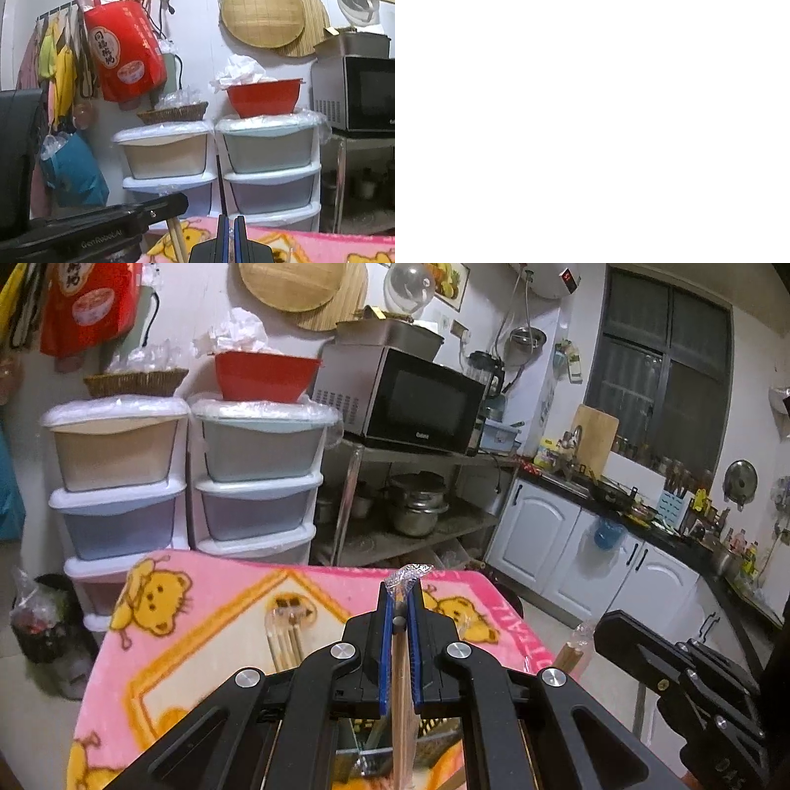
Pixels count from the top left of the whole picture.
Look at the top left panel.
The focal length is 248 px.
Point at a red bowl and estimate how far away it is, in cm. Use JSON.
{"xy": [263, 98], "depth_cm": 78.1}
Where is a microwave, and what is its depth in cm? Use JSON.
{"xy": [382, 93], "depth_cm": 70.5}
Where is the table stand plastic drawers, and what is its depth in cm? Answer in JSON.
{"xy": [269, 172], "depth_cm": 81.1}
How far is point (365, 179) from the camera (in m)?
1.038
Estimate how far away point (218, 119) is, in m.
1.090
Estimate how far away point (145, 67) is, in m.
0.843
